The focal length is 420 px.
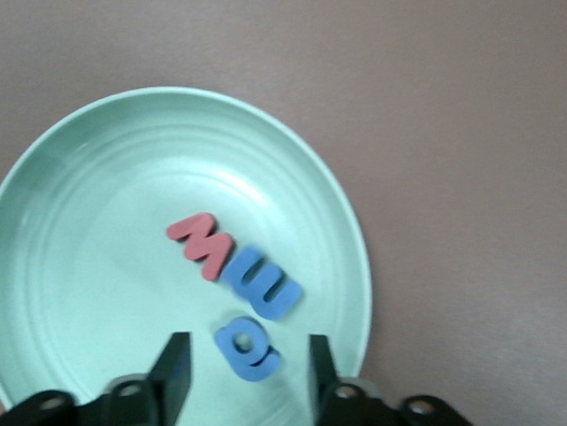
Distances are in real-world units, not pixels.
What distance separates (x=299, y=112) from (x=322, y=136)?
1.8 centimetres

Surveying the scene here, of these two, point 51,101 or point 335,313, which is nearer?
point 335,313

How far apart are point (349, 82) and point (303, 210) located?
0.235 feet

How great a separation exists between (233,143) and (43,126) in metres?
0.116

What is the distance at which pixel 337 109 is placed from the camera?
0.714 ft

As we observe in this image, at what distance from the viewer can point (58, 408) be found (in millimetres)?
105

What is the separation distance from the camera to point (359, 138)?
217mm

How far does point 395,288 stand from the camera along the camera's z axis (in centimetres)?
21.4

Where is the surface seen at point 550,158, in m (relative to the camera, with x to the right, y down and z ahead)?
(0.132, -0.027, 0.208)

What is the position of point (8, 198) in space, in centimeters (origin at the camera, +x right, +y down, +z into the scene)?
(-14.1, -0.7, 20.9)

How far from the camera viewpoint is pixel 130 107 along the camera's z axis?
0.206 m

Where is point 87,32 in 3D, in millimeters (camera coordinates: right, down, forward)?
(-111, -102, 232)

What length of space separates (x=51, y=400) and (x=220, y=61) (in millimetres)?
178

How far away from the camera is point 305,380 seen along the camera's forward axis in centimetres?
20.7

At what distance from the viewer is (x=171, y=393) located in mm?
131

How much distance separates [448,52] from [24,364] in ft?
0.899

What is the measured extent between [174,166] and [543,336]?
0.674 ft

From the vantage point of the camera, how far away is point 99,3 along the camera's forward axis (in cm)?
23.1

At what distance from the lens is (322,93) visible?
8.60 inches
